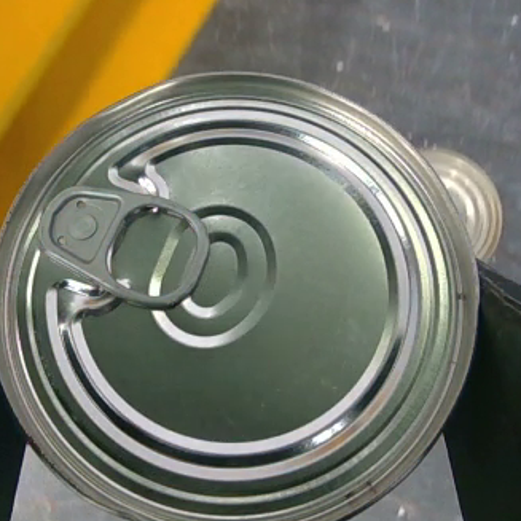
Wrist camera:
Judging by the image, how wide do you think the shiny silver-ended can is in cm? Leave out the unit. 8.3
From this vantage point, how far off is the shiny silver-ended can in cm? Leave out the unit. 11.0
